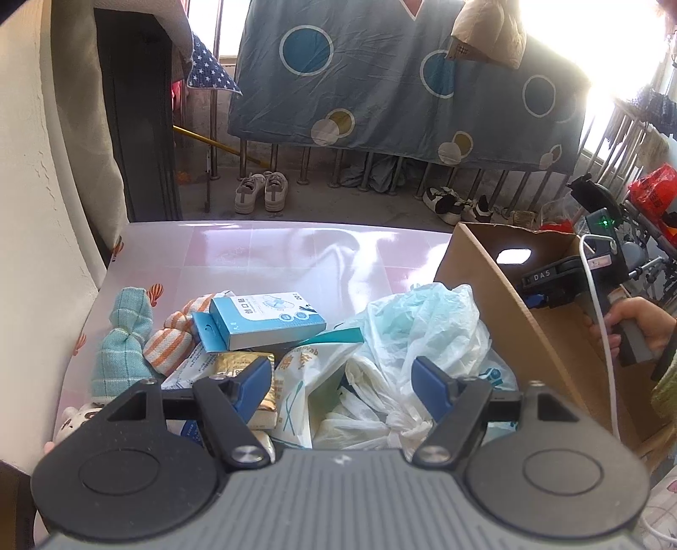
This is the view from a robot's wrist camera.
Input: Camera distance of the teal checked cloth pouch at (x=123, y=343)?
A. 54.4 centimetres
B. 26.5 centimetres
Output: B
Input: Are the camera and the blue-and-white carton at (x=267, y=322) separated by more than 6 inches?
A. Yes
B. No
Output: A
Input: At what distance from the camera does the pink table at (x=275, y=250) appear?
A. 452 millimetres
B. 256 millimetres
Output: A
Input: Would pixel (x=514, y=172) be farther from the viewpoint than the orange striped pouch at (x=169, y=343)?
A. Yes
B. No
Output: A
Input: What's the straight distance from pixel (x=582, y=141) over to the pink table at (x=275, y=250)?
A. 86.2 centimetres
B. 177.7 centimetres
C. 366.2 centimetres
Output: B
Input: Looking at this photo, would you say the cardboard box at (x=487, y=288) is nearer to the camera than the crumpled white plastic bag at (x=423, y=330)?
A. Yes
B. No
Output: B
